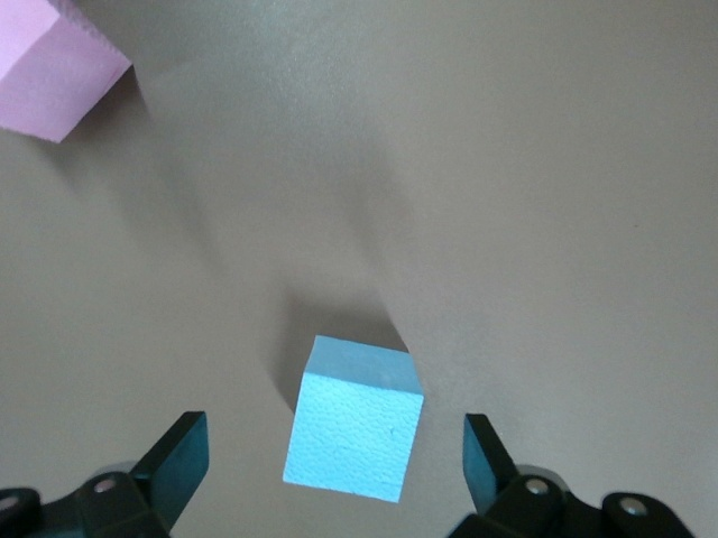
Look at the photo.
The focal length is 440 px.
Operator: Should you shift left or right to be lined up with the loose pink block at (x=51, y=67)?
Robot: left
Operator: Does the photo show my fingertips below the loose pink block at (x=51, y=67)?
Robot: yes
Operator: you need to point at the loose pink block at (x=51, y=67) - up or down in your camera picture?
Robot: up
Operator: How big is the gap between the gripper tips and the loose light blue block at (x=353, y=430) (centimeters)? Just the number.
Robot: 5.0
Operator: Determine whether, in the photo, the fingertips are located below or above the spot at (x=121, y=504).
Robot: above
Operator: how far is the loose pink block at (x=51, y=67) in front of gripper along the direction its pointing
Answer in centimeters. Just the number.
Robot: 5.1
